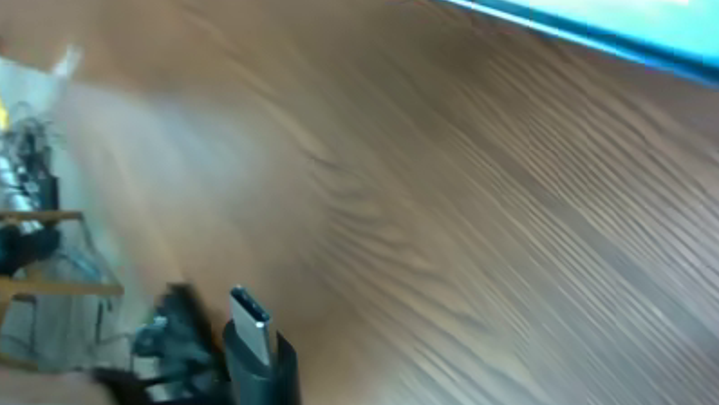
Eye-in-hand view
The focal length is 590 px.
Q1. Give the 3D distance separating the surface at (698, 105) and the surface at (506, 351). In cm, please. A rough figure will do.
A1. Around 18 centimeters.

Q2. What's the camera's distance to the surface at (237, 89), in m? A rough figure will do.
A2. Around 0.58 meters.

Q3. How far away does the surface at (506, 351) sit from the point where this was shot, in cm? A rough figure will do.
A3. Around 39 centimeters.

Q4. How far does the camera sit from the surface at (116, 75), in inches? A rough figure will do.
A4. Around 28 inches.

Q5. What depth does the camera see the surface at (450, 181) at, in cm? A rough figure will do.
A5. Around 43 centimeters.

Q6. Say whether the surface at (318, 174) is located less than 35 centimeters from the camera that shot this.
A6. Nope.

